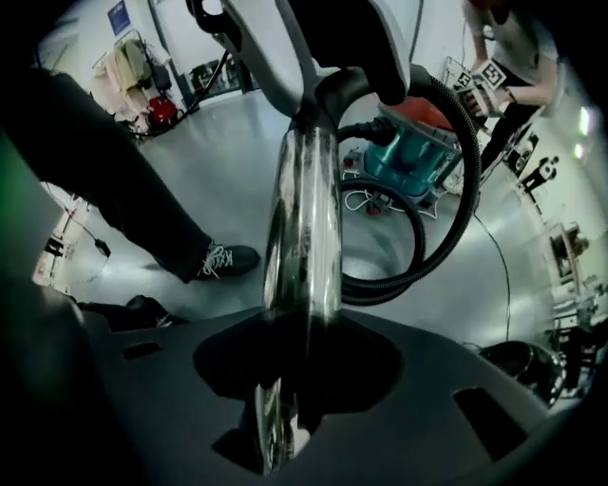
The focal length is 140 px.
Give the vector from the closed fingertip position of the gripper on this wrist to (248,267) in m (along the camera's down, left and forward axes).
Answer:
(0.046, 0.157, 0.326)

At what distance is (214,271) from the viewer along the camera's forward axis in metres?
0.383

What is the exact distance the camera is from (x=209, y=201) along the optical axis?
1.935 ft

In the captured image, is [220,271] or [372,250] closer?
[220,271]

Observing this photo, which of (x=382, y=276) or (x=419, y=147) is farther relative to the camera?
(x=382, y=276)

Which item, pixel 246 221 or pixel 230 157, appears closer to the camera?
pixel 246 221

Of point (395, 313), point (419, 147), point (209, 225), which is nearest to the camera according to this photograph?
point (419, 147)

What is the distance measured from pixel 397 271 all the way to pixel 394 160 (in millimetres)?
379

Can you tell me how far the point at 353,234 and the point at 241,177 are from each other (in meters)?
0.584

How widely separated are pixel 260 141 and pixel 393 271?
988mm

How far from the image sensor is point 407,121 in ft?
0.861

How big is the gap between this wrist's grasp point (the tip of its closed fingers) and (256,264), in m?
0.378

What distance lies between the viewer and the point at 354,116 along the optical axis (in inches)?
41.27

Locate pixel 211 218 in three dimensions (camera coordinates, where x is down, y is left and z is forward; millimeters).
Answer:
(-74, 378, 551)

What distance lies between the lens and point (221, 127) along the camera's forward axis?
931mm

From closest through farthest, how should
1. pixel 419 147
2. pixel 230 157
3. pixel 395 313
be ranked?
pixel 419 147 → pixel 395 313 → pixel 230 157

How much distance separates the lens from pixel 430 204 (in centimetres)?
50.0

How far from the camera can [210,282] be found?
43.9 cm

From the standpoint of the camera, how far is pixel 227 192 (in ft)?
2.002

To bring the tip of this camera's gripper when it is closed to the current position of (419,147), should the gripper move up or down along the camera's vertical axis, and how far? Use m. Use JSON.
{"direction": "up", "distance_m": 0.306}

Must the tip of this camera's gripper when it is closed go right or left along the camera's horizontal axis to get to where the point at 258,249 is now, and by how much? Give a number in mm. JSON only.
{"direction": "left", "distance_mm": 139}

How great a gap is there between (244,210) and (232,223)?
0.075 meters

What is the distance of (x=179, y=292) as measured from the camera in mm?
416

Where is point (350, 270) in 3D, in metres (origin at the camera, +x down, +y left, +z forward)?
(0.113, -0.166, 0.454)

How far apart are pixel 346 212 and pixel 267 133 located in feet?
2.563

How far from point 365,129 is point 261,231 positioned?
48.0 cm

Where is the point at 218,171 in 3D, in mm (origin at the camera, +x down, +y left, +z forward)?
(-353, 441, 679)
